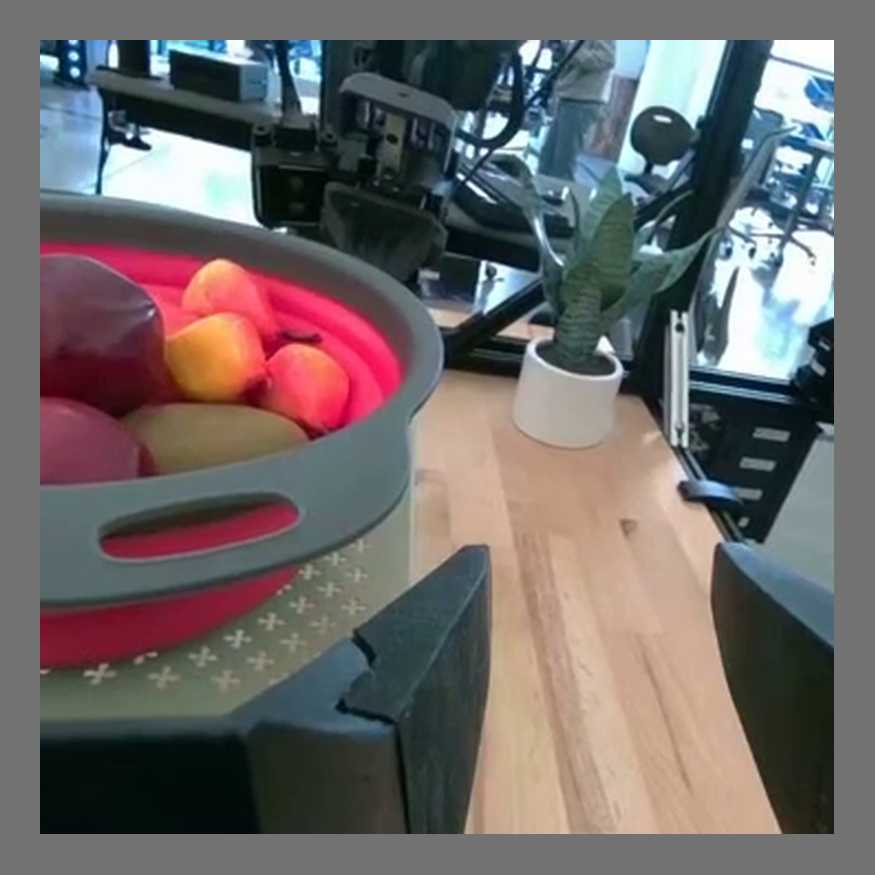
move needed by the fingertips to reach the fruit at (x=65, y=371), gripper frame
13.0 centimeters to the left, 1.1 centimeters up, 8.0 centimeters forward
